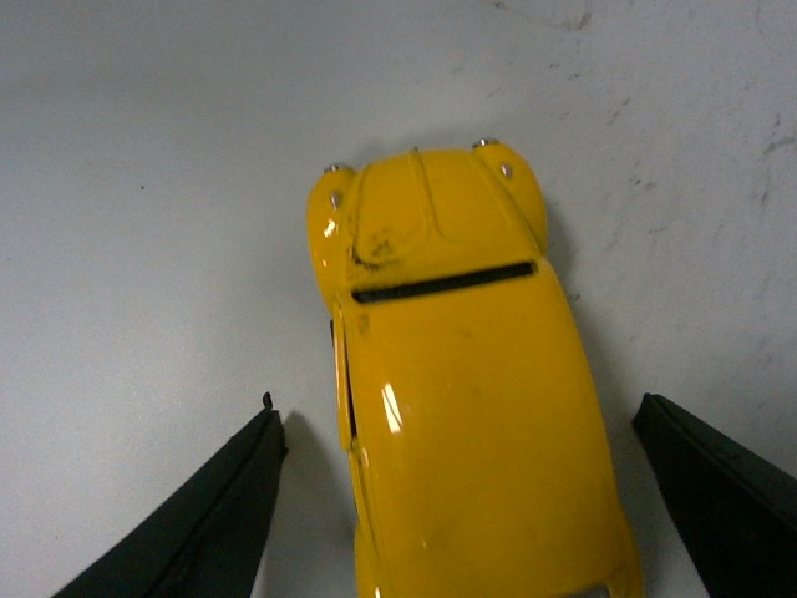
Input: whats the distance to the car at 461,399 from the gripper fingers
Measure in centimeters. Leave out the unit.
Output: 2.3
